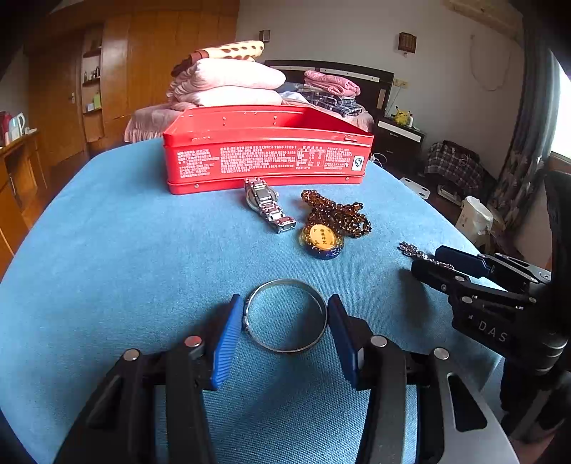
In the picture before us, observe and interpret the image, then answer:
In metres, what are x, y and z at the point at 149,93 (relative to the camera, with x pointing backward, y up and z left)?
(-2.150, 2.160, 1.966)

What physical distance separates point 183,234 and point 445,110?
2.56 m

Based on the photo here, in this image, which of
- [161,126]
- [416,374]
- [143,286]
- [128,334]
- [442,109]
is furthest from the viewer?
[442,109]

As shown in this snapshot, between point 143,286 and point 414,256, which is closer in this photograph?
point 143,286

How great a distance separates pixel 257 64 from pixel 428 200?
1.58 meters

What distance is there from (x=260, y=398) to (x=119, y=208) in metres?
0.23

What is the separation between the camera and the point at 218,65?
819 millimetres

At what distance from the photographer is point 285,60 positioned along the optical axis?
2.26m

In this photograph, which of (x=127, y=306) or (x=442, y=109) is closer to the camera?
(x=127, y=306)

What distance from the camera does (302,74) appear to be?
223.3cm

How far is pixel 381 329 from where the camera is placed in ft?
0.39

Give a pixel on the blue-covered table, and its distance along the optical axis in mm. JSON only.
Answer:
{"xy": [107, 257], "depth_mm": 136}

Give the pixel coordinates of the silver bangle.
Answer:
(286, 316)

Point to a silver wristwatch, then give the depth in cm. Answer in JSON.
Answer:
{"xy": [268, 205], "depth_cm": 19.4}

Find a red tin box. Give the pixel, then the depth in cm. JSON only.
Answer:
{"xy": [268, 154], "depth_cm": 21.3}

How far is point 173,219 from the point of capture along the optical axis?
0.588 ft

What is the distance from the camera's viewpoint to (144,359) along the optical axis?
0.206 feet

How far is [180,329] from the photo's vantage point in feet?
0.35

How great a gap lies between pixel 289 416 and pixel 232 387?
31 millimetres

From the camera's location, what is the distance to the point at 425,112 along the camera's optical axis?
1.65 metres

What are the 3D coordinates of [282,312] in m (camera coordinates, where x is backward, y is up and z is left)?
(-0.124, -0.041, 0.002)

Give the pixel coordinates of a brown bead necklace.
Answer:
[335, 216]
